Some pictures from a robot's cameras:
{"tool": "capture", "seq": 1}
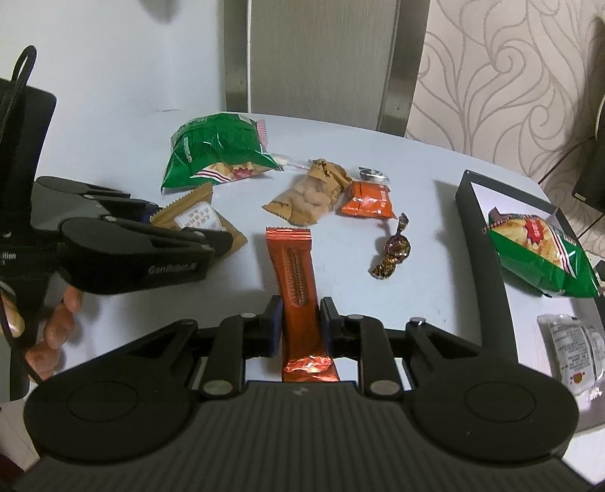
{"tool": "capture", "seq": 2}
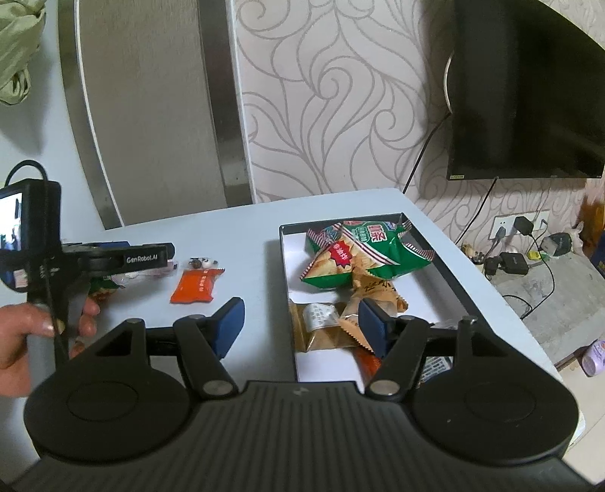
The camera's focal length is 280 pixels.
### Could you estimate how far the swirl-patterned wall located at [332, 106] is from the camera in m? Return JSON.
{"result_m": 0.552}

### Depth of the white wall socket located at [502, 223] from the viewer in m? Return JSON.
{"result_m": 0.767}

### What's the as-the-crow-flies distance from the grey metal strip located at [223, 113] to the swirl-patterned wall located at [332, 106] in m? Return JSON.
{"result_m": 0.230}

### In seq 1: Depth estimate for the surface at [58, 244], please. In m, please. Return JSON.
{"result_m": 0.085}

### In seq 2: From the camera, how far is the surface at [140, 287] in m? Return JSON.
{"result_m": 0.336}

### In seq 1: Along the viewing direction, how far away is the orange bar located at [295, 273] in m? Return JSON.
{"result_m": 0.147}

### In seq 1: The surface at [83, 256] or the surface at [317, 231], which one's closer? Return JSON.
{"result": "surface at [83, 256]"}

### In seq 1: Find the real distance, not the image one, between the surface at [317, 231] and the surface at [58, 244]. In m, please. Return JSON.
{"result_m": 0.209}

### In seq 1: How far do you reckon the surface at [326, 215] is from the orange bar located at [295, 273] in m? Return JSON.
{"result_m": 0.138}

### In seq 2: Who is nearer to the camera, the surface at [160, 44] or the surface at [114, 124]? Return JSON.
{"result": "surface at [160, 44]"}

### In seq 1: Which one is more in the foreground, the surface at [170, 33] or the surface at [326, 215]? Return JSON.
{"result": "surface at [326, 215]"}

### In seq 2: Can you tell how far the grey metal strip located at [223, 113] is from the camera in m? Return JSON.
{"result_m": 0.478}

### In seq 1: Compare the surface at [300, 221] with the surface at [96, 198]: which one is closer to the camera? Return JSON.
{"result": "surface at [96, 198]"}

